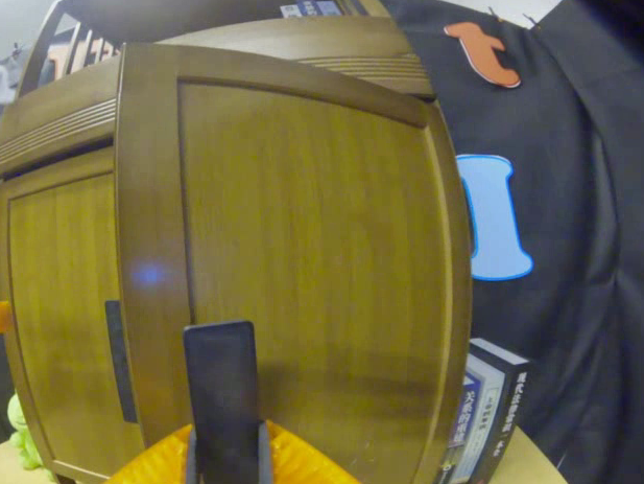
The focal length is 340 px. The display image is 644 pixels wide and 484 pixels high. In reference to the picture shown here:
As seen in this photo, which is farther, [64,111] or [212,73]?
[64,111]

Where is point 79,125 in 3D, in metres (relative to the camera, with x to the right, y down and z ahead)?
(-0.270, -0.174, 0.300)

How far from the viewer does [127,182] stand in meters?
0.12

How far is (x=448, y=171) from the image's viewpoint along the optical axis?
244 mm

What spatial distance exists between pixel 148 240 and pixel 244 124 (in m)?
0.08

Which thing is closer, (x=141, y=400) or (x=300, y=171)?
(x=141, y=400)

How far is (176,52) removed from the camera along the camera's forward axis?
13.9cm

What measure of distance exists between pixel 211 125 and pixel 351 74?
0.770ft

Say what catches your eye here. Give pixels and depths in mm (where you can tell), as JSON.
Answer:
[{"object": "dark flat handle", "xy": [223, 375], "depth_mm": 110}, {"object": "matching handle", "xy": [119, 361]}]

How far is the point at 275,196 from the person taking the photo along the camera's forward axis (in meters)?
0.16

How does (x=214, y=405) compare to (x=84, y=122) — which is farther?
(x=84, y=122)

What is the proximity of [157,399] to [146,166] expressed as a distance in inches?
4.71

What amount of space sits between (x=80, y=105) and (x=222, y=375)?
40.8 cm

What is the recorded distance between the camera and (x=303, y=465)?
0.09 metres

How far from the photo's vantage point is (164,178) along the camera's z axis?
13.3 cm

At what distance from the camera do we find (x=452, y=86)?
0.71m

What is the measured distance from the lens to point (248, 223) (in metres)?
0.15

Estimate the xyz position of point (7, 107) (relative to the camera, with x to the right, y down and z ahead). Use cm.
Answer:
(-44.6, -27.6, 30.3)
